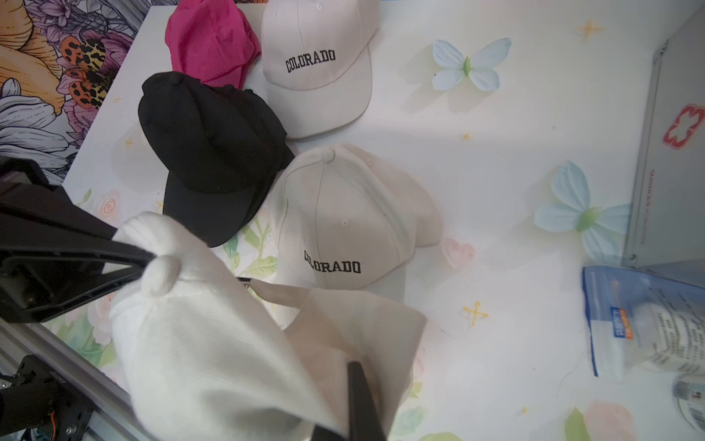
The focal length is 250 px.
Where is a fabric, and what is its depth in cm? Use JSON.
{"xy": [317, 35], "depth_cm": 34.2}
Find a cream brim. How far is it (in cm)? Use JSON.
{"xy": [314, 111], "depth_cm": 39.8}
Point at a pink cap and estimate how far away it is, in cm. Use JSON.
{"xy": [211, 40], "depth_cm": 42.2}
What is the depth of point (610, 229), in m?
0.27
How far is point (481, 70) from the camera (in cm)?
35.1
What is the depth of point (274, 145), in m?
0.34
